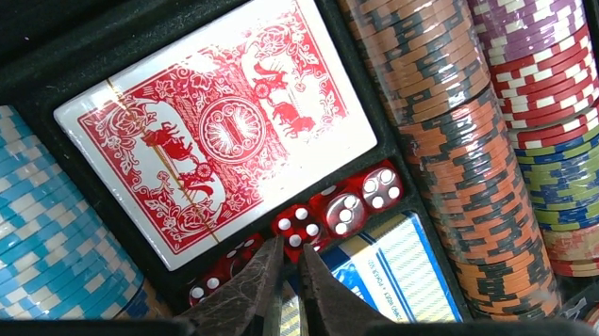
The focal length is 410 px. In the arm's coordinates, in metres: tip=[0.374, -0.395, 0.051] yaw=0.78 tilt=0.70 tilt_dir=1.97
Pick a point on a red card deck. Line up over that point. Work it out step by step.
Red card deck: pixel (217, 128)
Where the gripper would land: (284, 242)
Error right in the picture ≈ -0.024 m
Error up in the picture ≈ 0.042 m
Picture right, in the arm's axes = (cos(yaw), sin(yaw)) = (cos(0.78), sin(0.78)) = (0.711, 0.703)
Picture up, in the arm's axes = (-sin(yaw), cos(yaw)) = (-0.703, 0.711)
Move = error right × picture right + error up × picture up = -0.024 × (0.711, 0.703) + 0.042 × (-0.703, 0.711) = (-0.047, 0.013) m
New position = tip + move = (0.374, -0.395) + (-0.047, 0.013) = (0.327, -0.382) m
Distance to move = √((-0.047)² + 0.013²) = 0.049 m
Lined up before moving (within 0.02 m)? 0.049 ≥ 0.02, so no
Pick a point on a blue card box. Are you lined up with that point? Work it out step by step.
Blue card box: pixel (392, 264)
Where the gripper would land: (284, 242)
Error right in the picture ≈ 0.045 m
Error up in the picture ≈ -0.013 m
Picture right, in the arm's axes = (cos(yaw), sin(yaw)) = (cos(0.78), sin(0.78)) = (0.711, 0.703)
Picture up, in the arm's axes = (-sin(yaw), cos(yaw)) = (-0.703, 0.711)
Move = error right × picture right + error up × picture up = 0.045 × (0.711, 0.703) + (-0.013) × (-0.703, 0.711) = (0.041, 0.022) m
New position = tip + move = (0.374, -0.395) + (0.041, 0.022) = (0.415, -0.373) m
Distance to move = √(0.041² + 0.022²) = 0.047 m
Lined up (within 0.02 m)? 0.047 ≥ 0.02, so no
